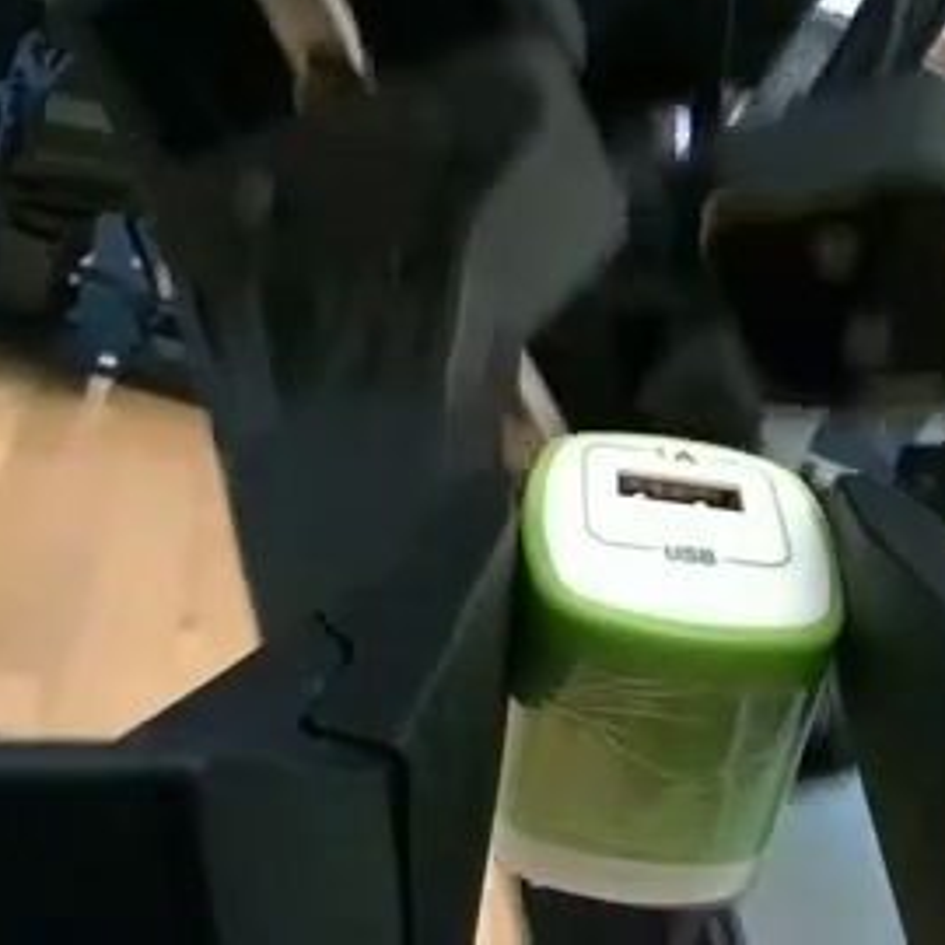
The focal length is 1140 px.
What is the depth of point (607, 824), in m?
0.096
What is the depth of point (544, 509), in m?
0.096
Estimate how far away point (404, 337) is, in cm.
15.3
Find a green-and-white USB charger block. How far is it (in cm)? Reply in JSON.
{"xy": [677, 607], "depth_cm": 8.7}
